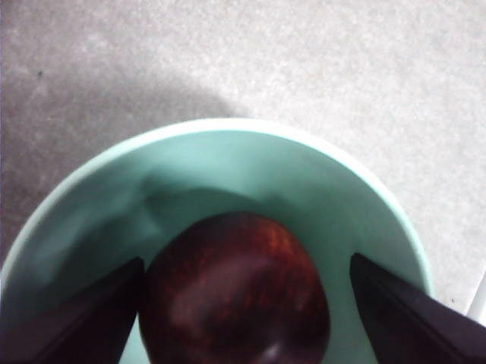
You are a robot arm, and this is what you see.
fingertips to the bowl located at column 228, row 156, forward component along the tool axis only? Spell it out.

fourteen millimetres

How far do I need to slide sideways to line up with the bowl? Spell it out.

left: eight millimetres

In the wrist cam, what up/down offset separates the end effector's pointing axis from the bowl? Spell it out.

up: thirty-six millimetres

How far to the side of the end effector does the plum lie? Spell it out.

left: four millimetres

